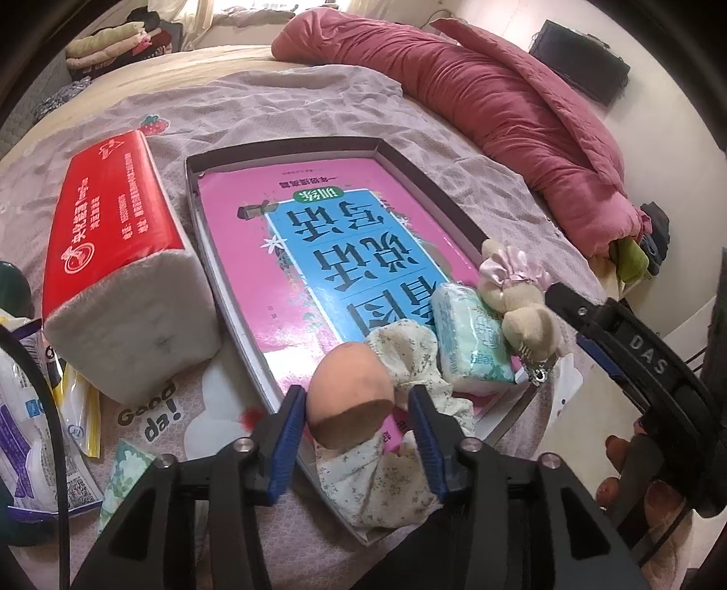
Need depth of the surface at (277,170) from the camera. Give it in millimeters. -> The depth is 239 millimeters.
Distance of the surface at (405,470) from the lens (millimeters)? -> About 111 millimeters.
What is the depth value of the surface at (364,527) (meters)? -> It's about 0.100 meters away.
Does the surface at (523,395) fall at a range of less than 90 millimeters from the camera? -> No.
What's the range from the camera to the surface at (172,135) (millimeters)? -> Maybe 248 millimeters.
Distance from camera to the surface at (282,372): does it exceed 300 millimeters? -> No.
